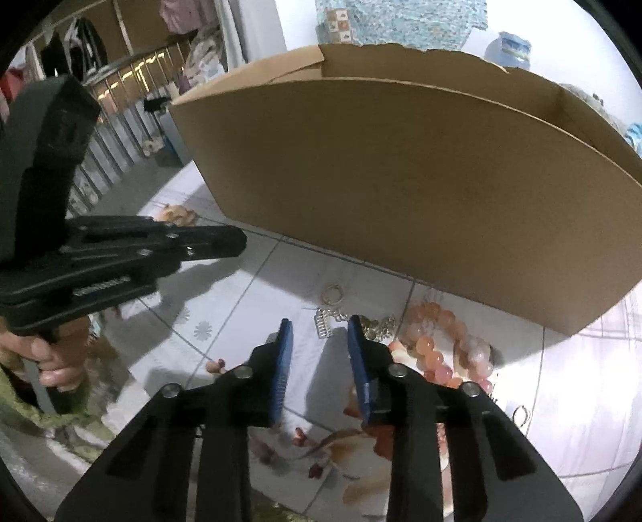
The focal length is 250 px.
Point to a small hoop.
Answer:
(521,416)

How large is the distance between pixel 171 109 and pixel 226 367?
17.9 centimetres

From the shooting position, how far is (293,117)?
92 mm

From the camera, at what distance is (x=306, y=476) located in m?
0.10

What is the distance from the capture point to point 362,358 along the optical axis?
8.8 cm

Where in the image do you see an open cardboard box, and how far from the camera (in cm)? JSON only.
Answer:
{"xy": [401, 180], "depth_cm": 9.5}

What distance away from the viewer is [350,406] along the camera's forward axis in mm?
124

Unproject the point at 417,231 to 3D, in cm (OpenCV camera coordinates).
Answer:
(5.0, -1.7, 11.6)

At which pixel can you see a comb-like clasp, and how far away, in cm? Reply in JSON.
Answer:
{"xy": [322, 327], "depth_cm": 15.6}

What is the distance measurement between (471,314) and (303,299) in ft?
0.38

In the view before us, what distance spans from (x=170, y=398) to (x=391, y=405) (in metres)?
0.07

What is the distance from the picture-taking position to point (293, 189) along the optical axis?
0.445ft

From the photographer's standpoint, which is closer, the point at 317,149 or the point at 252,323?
the point at 317,149

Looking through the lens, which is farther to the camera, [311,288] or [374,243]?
[311,288]

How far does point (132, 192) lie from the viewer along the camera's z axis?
1.42m

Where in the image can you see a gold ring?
(332, 293)

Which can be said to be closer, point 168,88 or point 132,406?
point 132,406

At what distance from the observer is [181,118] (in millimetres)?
123

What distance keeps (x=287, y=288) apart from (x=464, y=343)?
0.414 feet

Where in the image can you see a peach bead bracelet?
[441, 345]

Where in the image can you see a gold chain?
(378,325)

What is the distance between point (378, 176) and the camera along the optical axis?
3.91 inches

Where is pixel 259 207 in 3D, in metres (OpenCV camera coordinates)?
(-0.042, -0.042, 0.172)
